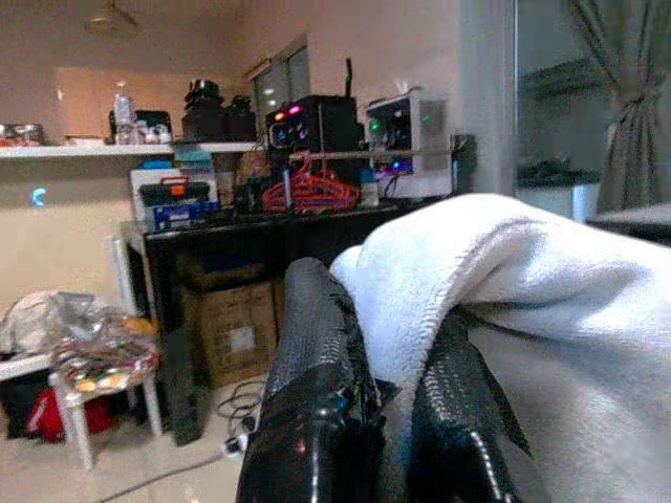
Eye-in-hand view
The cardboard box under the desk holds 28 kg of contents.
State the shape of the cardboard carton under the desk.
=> Rectangular box
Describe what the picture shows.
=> A black gripper holds a piece of cloth in a room with a cluttered dark desk, computer cases with glowing lights, a wall shelf and a small stool piled with plastic-wrapped items.
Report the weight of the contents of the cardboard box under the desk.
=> The contents of the cardboard box weigh 28 kg.
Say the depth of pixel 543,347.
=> I'd estimate 85 mm.
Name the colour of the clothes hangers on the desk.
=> Red
